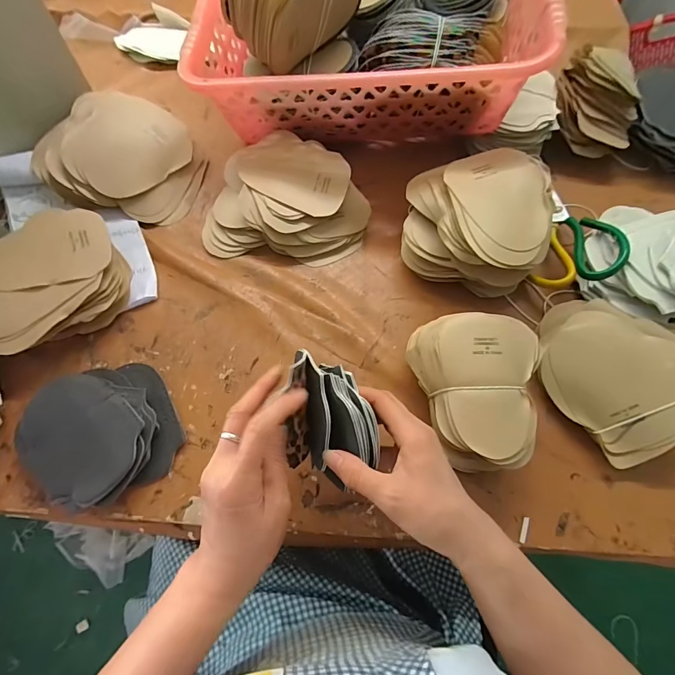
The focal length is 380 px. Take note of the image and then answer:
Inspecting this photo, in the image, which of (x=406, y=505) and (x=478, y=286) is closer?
(x=406, y=505)

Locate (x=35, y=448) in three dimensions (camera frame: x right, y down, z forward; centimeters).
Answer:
(-28.3, 10.4, 35.9)

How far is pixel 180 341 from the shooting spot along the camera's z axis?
1.424 feet

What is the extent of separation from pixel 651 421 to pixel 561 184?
0.343 meters

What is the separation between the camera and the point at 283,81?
1.412ft

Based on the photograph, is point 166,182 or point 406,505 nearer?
point 406,505

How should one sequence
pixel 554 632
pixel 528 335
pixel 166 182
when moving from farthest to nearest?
pixel 166 182, pixel 528 335, pixel 554 632

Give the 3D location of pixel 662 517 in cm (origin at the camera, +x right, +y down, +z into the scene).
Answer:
(32.1, 17.8, 37.9)

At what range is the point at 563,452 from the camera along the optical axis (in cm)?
40.1

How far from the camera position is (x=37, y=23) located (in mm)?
415

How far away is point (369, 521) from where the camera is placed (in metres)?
0.372

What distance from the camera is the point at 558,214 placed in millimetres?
496

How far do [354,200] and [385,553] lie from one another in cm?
42.5

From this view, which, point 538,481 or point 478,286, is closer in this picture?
point 538,481

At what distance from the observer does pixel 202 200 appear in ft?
1.666

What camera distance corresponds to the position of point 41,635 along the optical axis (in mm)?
912

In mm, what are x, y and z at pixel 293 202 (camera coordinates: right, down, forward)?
(-52, -161, 458)

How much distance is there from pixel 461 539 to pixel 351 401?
0.403 feet

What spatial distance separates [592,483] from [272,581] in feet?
1.145

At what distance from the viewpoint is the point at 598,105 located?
50.1 cm

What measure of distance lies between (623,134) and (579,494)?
1.540ft

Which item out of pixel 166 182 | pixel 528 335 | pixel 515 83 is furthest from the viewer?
pixel 166 182

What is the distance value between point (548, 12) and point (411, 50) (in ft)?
0.455
